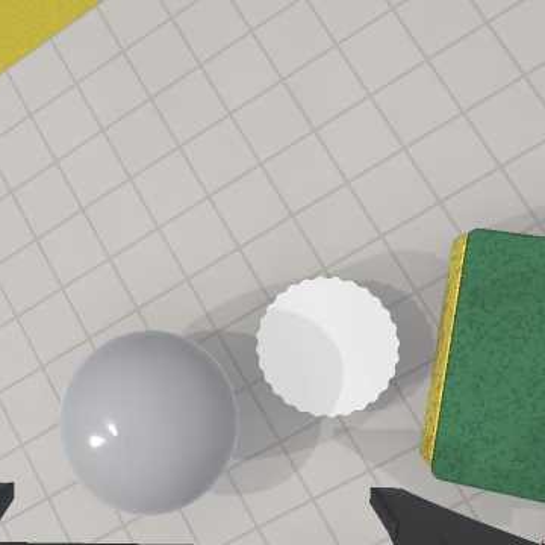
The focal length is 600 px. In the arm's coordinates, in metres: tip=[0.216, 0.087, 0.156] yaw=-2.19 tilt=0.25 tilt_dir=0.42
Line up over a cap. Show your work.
Cap: pixel (327, 347)
Going straight down, the gripper lands at: (249, 409)
Error right in the image ≈ 0.031 m
Error up in the image ≈ 0.028 m
Image right, in the arm's axes = (cos(yaw), sin(yaw)) = (cos(-2.19), sin(-2.19)) = (-0.580, -0.814)
Image up, in the arm's axes = (-sin(yaw), cos(yaw)) = (0.814, -0.580)
Move = error right × image right + error up × image up = 0.031 × (-0.580, -0.814) + 0.028 × (0.814, -0.580) = (0.005, -0.041) m
New position = tip + move = (0.216, 0.087) + (0.005, -0.041) = (0.221, 0.046) m
Length of the move = √(0.005² + (-0.041)²) = 0.041 m
Already lined up (within 0.02 m)? 0.041 ≥ 0.02, so no
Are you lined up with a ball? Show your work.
Ball: pixel (149, 423)
Going straight down, the gripper lands at: (249, 409)
Error right in the image ≈ -0.024 m
Error up in the image ≈ 0.006 m (measured parallel to the ground, though from here the point appears below the landing spot)
Image right, in the arm's axes = (cos(yaw), sin(yaw)) = (cos(-2.19), sin(-2.19)) = (-0.580, -0.814)
Image up, in the arm's axes = (-sin(yaw), cos(yaw)) = (0.814, -0.580)
Move = error right × image right + error up × image up = -0.024 × (-0.580, -0.814) + 0.006 × (0.814, -0.580) = (0.019, 0.016) m
New position = tip + move = (0.216, 0.087) + (0.019, 0.016) = (0.235, 0.103) m
Length of the move = √(0.019² + 0.016²) = 0.025 m
Lined up (within 0.02 m)? 0.025 ≥ 0.02, so no
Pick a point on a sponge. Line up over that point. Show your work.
Sponge: pixel (538, 367)
Going straight down, the gripper lands at: (249, 409)
Error right in the image ≈ 0.099 m
Error up in the image ≈ 0.024 m
Image right, in the arm's axes = (cos(yaw), sin(yaw)) = (cos(-2.19), sin(-2.19)) = (-0.580, -0.814)
Image up, in the arm's axes = (-sin(yaw), cos(yaw)) = (0.814, -0.580)
Move = error right × image right + error up × image up = 0.099 × (-0.580, -0.814) + 0.024 × (0.814, -0.580) = (-0.038, -0.095) m
New position = tip + move = (0.216, 0.087) + (-0.038, -0.095) = (0.178, -0.008) m
Length of the move = √((-0.038)² + (-0.095)²) = 0.102 m
Already lined up (within 0.02 m)? 0.102 ≥ 0.02, so no
